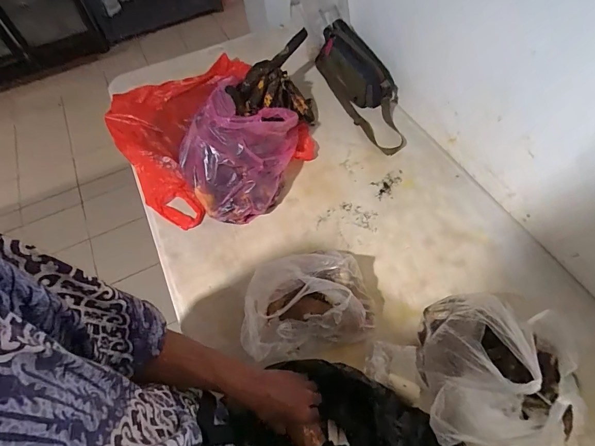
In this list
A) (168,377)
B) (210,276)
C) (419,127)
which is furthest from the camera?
(419,127)

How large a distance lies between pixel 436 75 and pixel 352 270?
1.958 feet

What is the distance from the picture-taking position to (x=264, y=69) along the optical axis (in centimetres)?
87.2

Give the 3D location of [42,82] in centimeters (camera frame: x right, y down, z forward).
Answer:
(-129.8, -71.5, 182.2)

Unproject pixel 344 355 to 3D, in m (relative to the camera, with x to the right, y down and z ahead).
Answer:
(0.088, 0.248, 0.671)

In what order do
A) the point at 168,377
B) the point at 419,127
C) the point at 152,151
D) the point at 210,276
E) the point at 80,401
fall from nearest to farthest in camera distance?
the point at 80,401
the point at 168,377
the point at 210,276
the point at 152,151
the point at 419,127

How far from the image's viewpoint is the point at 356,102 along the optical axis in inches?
38.63

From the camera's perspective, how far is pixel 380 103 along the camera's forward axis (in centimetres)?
95.0

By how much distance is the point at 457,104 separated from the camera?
841 mm

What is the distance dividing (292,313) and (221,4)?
207.4cm

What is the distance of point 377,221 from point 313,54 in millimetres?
564

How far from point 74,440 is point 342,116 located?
91.0 cm

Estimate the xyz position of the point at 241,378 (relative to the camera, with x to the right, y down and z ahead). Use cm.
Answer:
(-8.0, 22.2, 51.2)

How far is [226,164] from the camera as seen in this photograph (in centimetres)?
77.5

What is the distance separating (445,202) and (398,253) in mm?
175

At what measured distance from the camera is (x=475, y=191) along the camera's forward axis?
2.783 feet

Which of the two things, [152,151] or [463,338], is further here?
[152,151]

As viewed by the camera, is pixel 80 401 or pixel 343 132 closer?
pixel 80 401

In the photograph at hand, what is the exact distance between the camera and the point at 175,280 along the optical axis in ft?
2.46

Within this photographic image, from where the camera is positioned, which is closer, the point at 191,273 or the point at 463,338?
the point at 463,338

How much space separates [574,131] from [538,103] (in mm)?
79

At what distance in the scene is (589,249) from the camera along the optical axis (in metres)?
0.66

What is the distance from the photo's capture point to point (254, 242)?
2.656 ft
